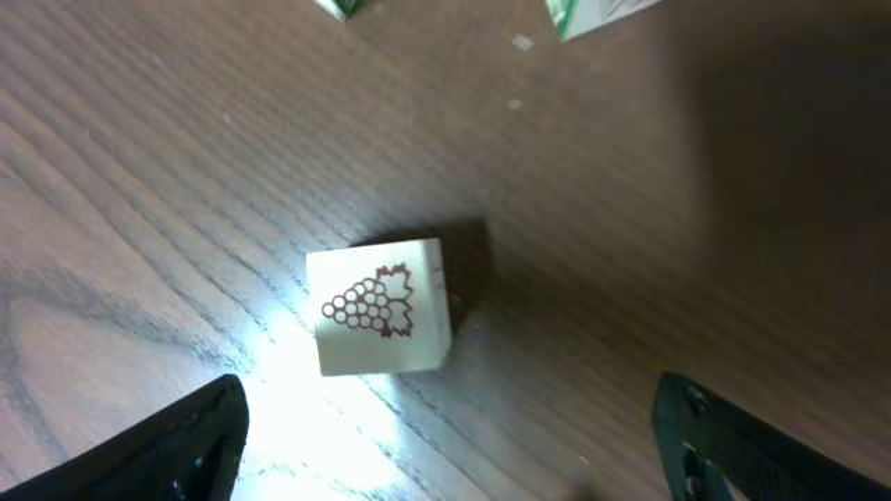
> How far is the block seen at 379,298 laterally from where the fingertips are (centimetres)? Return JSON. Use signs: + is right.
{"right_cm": -1.4}
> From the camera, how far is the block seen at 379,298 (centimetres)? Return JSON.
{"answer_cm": 10.6}
